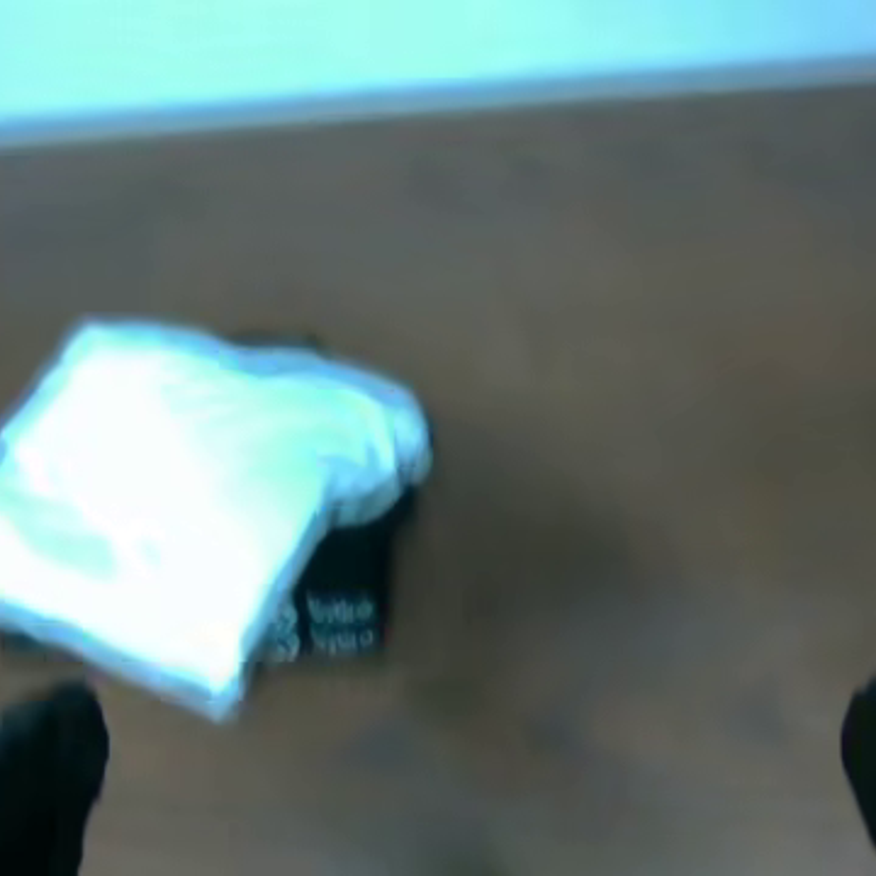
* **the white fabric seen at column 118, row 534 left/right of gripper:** left
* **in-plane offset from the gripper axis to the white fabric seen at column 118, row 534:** left by 19 cm, then down by 16 cm
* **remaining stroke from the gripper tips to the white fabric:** 28 cm
